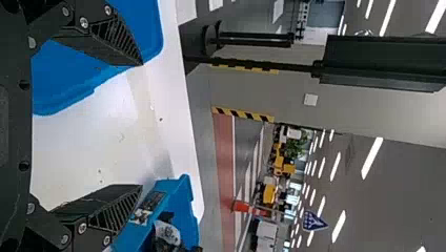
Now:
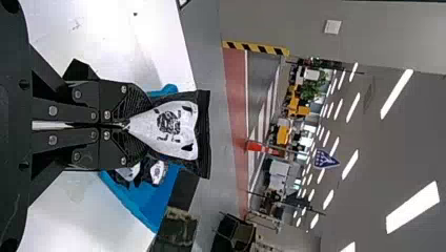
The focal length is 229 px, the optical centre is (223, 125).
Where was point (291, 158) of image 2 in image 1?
[279, 218]
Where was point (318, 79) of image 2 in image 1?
[300, 137]
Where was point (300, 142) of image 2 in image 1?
[286, 200]
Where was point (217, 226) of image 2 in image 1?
out of view
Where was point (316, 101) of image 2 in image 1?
[299, 158]
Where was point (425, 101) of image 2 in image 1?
[399, 164]
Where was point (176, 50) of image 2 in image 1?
[186, 140]
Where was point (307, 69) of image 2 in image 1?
[290, 129]
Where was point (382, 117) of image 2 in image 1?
[363, 177]
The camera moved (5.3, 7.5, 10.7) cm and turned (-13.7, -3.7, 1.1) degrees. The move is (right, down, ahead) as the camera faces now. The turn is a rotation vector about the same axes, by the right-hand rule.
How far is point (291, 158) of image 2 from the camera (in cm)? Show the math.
Match in image 1: (279, 218)
Lens distortion: small
Without the rotation = (279, 218) rotated by (13.7, 3.7, -1.1) degrees = (292, 159)
Parallax in x = 292 - 291 = 1 px, too small to triangulate
Depth by eye ~ 803.4 cm
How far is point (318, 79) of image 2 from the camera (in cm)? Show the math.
Match in image 1: (300, 137)
Lens distortion: small
Without the rotation = (300, 137) rotated by (13.7, 3.7, -1.1) degrees = (318, 80)
Parallax in y = 80 - 79 = 1 px, too small to triangulate
Depth by eye ~ 809.3 cm
